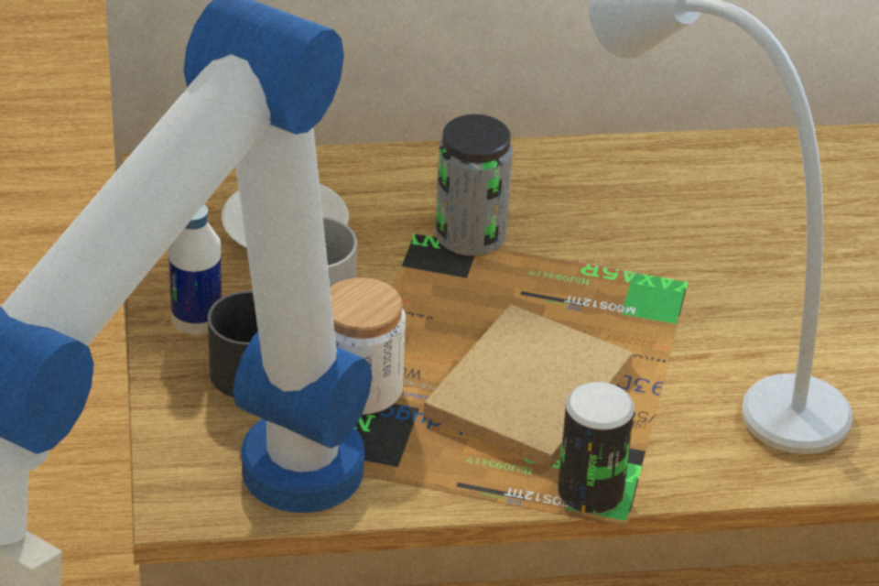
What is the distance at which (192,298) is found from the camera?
99.94 inches

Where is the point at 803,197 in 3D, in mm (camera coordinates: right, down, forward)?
(419, -110, 2795)

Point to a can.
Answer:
[595, 448]

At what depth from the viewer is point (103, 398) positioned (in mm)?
3780

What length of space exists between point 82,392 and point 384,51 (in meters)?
1.11

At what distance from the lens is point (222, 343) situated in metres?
2.46

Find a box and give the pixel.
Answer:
[523,384]

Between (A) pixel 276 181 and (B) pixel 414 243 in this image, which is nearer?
(A) pixel 276 181

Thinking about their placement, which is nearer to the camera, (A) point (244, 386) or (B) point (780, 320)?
(A) point (244, 386)

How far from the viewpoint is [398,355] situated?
2454mm

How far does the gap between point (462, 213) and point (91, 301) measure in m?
0.83

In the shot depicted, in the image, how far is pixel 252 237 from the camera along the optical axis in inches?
84.88

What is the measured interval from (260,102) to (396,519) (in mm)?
548

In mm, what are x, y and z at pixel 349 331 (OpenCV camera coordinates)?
(-90, 39, 2411)

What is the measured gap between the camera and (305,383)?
7.499ft

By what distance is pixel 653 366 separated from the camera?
8.390 feet

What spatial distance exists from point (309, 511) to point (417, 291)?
0.36 metres

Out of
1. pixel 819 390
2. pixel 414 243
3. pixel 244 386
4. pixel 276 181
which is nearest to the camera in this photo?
pixel 276 181

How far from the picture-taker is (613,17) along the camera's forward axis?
95.01 inches
